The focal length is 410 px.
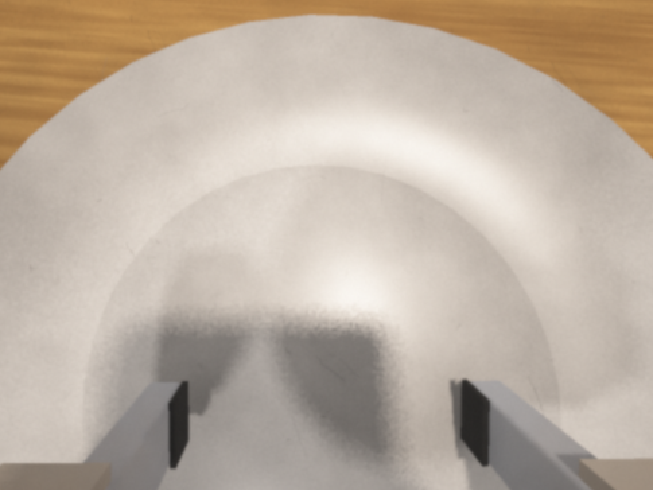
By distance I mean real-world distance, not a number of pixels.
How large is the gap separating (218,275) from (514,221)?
0.337 feet

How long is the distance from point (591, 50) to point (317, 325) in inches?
5.95

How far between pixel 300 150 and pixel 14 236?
104mm

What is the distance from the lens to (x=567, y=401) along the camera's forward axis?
0.135 metres

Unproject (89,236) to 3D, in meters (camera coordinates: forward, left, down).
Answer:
(0.139, 0.083, -0.003)

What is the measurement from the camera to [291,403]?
0.438 feet

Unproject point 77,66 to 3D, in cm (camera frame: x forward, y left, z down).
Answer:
(16.3, 10.4, -7.4)

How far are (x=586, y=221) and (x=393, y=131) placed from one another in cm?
6.9

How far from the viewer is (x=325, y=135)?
0.151 m

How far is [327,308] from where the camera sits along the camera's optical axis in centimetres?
14.0

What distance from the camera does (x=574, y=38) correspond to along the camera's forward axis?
0.170 meters

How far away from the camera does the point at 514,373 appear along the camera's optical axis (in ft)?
0.451

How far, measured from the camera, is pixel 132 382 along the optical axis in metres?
0.133

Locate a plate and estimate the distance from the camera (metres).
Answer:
[315, 295], 0.141 metres

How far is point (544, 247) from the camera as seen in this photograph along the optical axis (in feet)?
0.469

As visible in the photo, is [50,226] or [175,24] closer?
[50,226]
